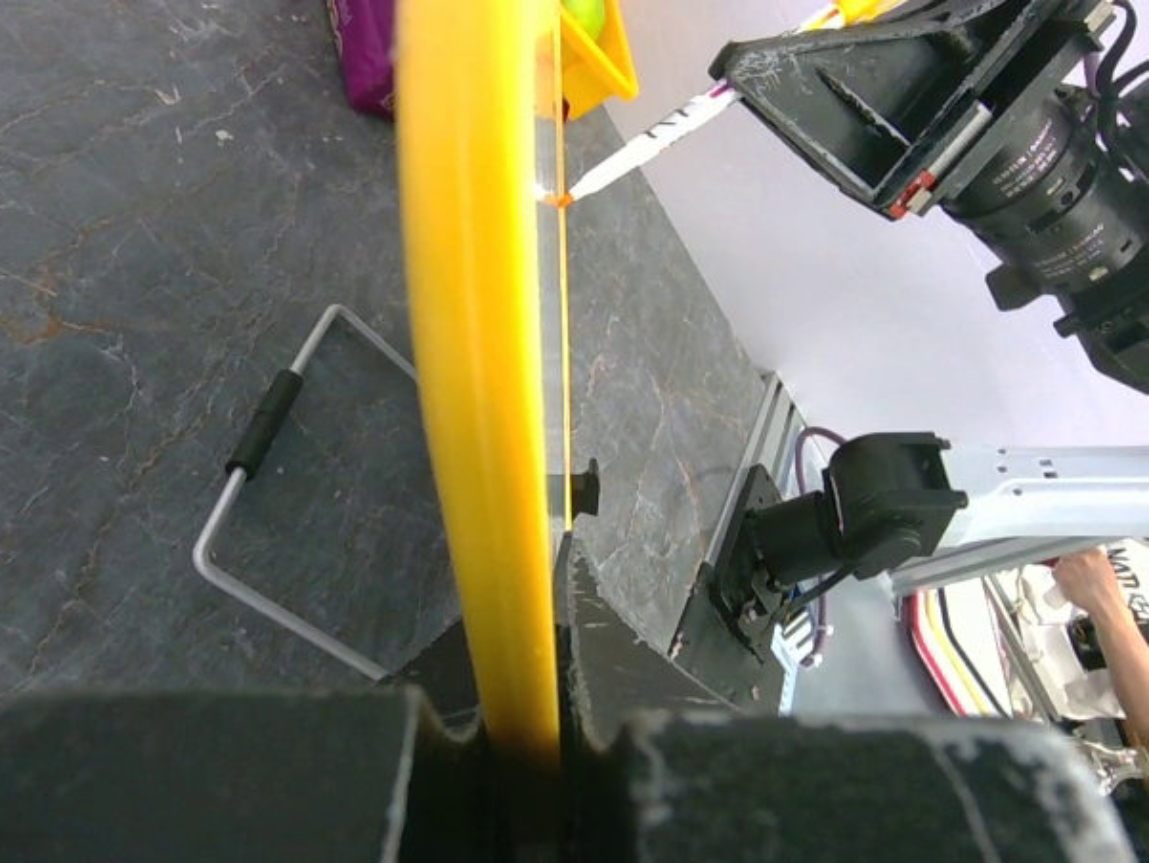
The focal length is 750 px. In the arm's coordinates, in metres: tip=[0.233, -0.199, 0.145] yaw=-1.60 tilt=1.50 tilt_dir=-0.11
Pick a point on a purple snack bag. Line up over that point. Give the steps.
Purple snack bag: pixel (369, 33)
Spot straight below the gripper: (209, 704)
Error right in the picture ≈ -0.016 m, ignoring height (the point only appears right of the landing spot because of the viewpoint)
Error up in the picture ≈ 0.338 m
Picture right, in the arm's axes = (cos(yaw), sin(yaw)) = (cos(-1.60), sin(-1.60)) = (-0.029, -1.000)
Picture up, in the arm's axes = (-sin(yaw), cos(yaw)) = (1.000, -0.029)
Move = error right × picture right + error up × picture up = -0.016 × (-0.029, -1.000) + 0.338 × (1.000, -0.029) = (0.338, 0.006) m
New position = tip + move = (0.233, -0.199) + (0.338, 0.006) = (0.571, -0.193) m
Distance to move = √(0.338² + 0.006²) = 0.338 m
Already lined up (within 0.02 m)? 0.338 ≥ 0.02, so no
